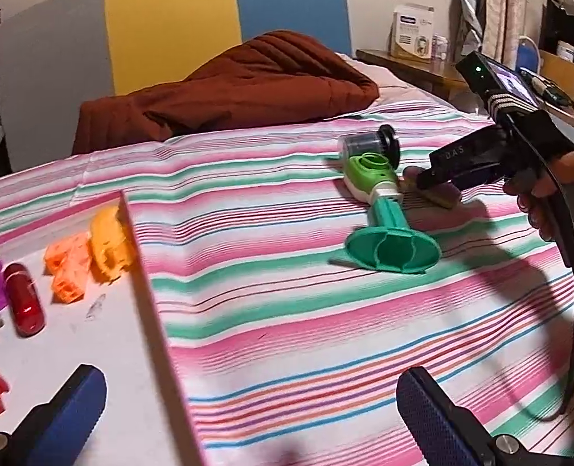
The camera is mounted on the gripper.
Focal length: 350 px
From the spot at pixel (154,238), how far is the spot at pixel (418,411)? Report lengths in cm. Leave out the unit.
25.9

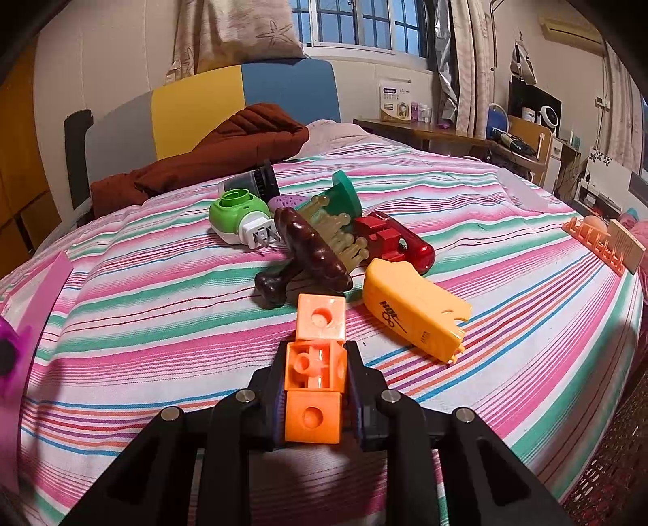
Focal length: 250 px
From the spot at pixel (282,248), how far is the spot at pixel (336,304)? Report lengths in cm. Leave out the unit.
11.9

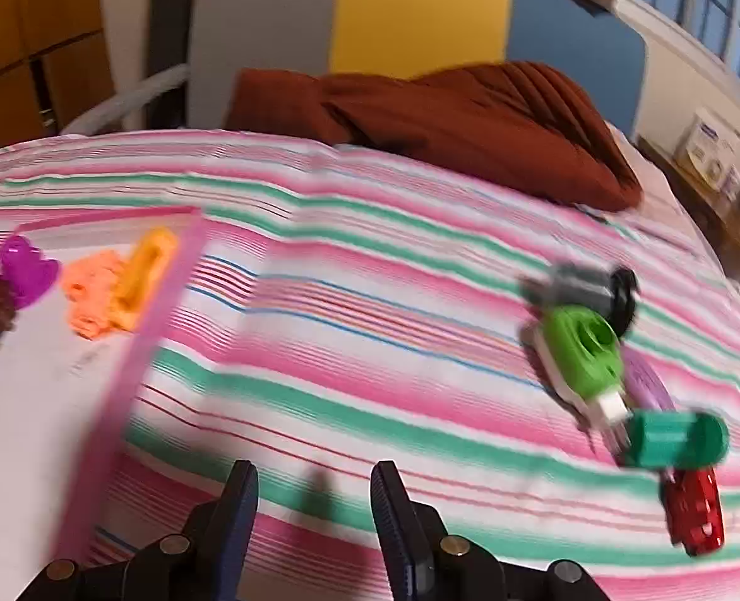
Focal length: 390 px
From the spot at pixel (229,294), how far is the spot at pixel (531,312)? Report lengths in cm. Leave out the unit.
20.6

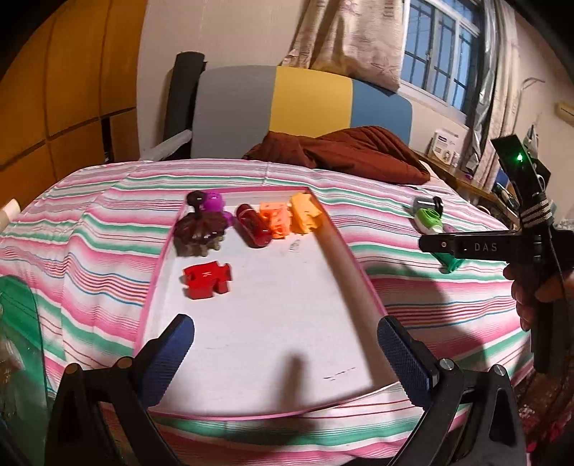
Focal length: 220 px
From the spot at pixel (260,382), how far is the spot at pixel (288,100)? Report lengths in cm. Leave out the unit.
106.8

